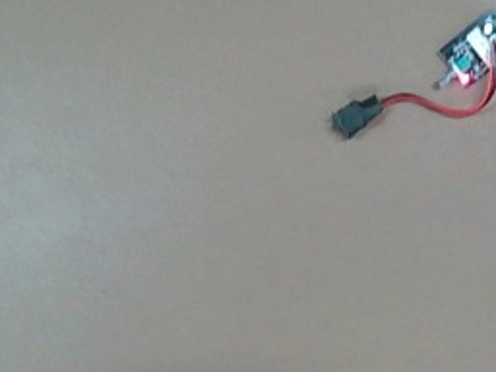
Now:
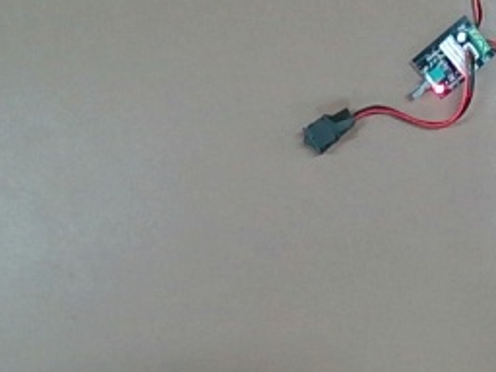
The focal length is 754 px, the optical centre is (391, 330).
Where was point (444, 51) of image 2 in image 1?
[471, 42]
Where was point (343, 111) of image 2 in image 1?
[372, 98]
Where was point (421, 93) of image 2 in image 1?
[447, 82]
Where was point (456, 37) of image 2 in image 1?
[482, 29]
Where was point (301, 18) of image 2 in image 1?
[333, 7]
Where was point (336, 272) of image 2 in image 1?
[359, 253]
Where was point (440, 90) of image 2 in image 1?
[466, 79]
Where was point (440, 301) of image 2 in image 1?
[460, 284]
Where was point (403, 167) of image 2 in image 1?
[428, 153]
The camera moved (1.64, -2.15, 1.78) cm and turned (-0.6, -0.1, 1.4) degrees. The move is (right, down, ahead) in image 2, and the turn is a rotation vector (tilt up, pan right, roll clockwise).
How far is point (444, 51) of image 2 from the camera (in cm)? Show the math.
Same point in image 1: (471, 42)
Lens distortion: small
Corrected for the turn = (471, 42) rotated by (0.6, 0.1, -1.4) degrees = (465, 31)
Disparity in x = 465 - 444 = 21 px
Pixels from centre = 465 - 391 = 74 px
Depth = (focal length * move right - pixels from centre * move ahead) / disparity = (754 * 1.64 - 74 * 1.78) / 21 = (1236.56 - 131.72) / 21 = 1104.84 / 21 = 52.6 cm
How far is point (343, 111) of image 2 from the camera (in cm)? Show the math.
Same point in image 1: (372, 98)
Lens distortion: small
Corrected for the turn = (372, 98) rotated by (0.6, 0.1, -1.4) degrees = (367, 90)
Disparity in x = 367 - 343 = 24 px
Pixels from centre = 367 - 391 = -24 px
Depth = (focal length * move right - pixels from centre * move ahead) / disparity = (754 * 1.64 - (-24) * 1.78) / 24 = (1236.56 - (-42.72)) / 24 = 1279.28 / 24 = 53.3 cm
